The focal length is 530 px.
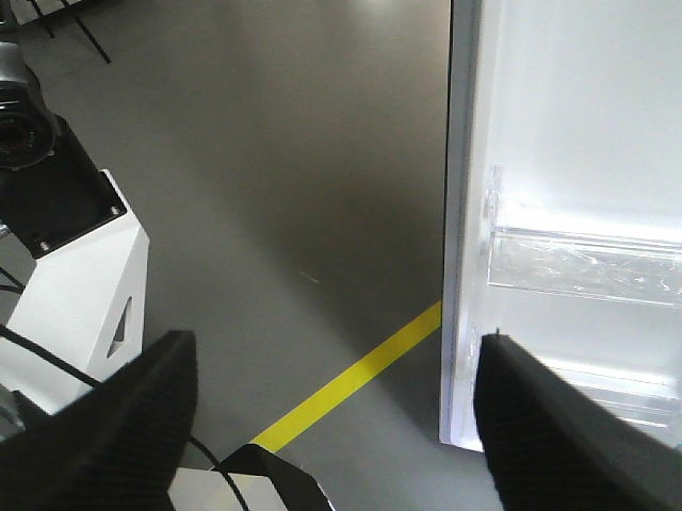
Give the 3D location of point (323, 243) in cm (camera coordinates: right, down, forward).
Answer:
(-5.1, 1.6, 147.9)

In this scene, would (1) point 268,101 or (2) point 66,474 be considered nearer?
(2) point 66,474

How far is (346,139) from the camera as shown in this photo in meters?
1.80

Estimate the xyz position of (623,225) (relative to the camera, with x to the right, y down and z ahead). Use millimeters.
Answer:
(275, -12, 516)

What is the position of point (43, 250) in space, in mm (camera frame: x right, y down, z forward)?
(-276, 12, 488)

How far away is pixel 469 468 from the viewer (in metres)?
1.03

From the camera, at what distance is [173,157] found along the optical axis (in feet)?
6.15

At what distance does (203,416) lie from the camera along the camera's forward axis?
1174 mm

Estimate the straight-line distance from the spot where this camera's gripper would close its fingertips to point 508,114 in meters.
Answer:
0.40

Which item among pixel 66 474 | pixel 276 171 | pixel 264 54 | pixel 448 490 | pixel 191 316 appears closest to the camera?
pixel 66 474

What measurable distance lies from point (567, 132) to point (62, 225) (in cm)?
46.5

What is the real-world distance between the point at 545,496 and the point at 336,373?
1.14 metres

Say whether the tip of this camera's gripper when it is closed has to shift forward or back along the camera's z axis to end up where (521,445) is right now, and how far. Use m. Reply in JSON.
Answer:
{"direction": "back", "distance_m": 0.025}

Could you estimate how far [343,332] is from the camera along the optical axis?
126.5 cm

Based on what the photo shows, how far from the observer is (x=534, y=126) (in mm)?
467

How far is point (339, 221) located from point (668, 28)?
1175mm

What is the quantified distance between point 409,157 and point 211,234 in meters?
0.67

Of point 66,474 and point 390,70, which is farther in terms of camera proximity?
point 390,70

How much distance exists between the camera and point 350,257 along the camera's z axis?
1424mm

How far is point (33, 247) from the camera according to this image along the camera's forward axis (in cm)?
48.3

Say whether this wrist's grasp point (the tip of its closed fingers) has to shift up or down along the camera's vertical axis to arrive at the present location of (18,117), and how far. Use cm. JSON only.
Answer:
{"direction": "up", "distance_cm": 12.2}

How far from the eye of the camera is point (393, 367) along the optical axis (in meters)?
1.18

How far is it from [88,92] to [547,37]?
2338 mm

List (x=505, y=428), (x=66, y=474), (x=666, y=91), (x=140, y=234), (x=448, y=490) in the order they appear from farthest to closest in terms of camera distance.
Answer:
1. (x=448, y=490)
2. (x=140, y=234)
3. (x=666, y=91)
4. (x=505, y=428)
5. (x=66, y=474)

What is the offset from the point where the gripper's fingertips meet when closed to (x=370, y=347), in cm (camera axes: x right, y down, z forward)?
(6.7, 22.9, 110.9)

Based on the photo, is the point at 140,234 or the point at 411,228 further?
the point at 411,228

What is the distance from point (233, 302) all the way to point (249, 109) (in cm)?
93.7
